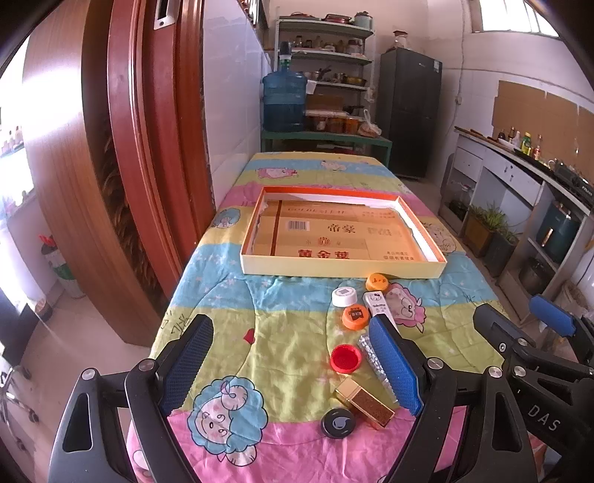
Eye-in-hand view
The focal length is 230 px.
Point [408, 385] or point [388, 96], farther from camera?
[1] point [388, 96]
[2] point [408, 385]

[1] point [388, 96]

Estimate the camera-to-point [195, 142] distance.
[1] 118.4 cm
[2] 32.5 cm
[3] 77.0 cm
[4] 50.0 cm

[2] 32.5 cm

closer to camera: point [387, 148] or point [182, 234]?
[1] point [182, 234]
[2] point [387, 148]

[1] point [182, 234]

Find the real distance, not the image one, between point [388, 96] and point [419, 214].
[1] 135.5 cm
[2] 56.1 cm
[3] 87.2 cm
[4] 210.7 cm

[4] 210.7 cm

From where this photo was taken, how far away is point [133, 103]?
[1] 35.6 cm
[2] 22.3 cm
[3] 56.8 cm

[2] 22.3 cm

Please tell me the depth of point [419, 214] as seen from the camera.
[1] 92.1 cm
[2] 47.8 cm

[2] 47.8 cm

